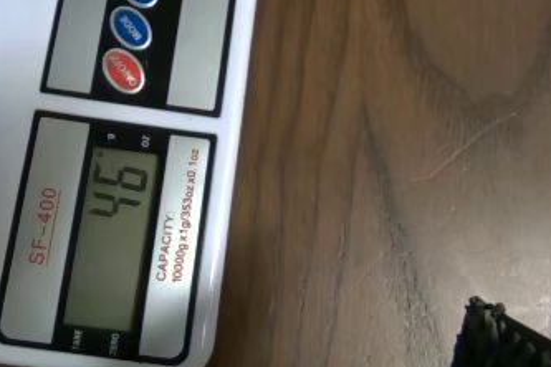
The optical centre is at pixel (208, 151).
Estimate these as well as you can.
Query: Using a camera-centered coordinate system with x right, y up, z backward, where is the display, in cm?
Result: (-2.7, -1.2, -16.0)
